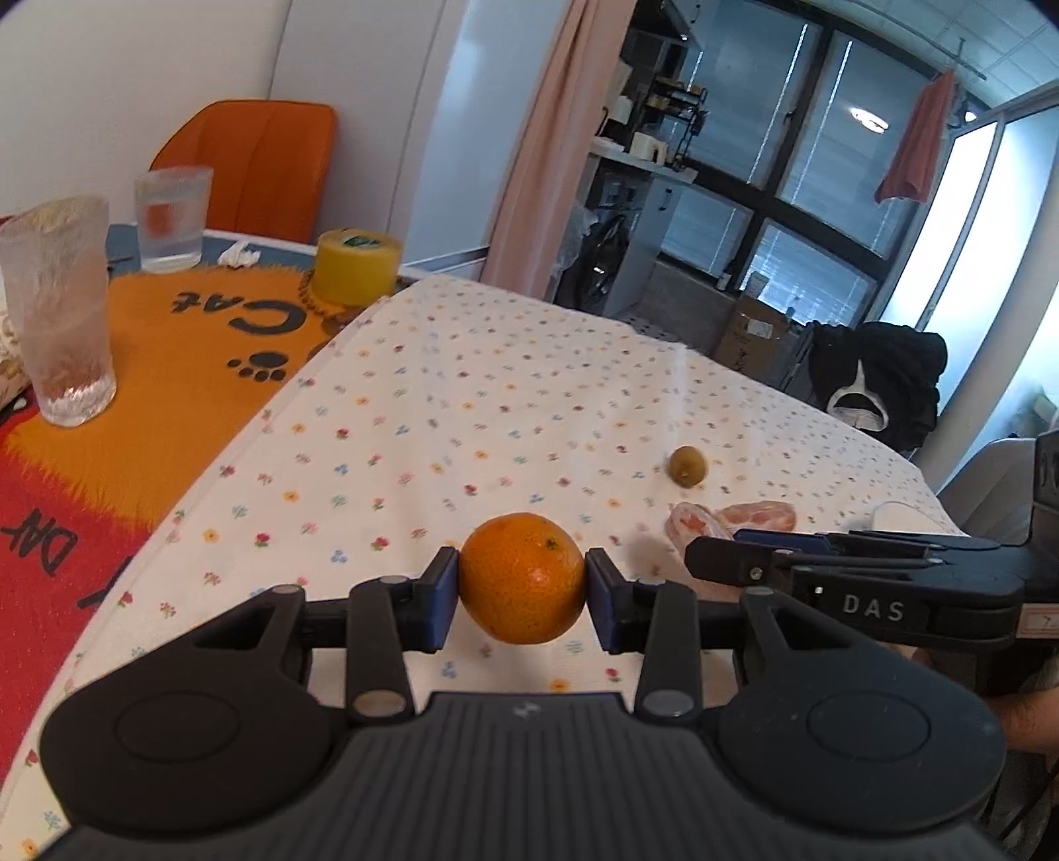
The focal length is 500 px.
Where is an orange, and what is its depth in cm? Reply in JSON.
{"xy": [520, 566], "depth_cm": 13.3}
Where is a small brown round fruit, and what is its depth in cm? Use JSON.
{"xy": [686, 461], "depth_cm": 32.2}
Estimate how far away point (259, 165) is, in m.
0.766
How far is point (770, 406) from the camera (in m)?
0.494
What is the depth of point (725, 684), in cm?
20.1
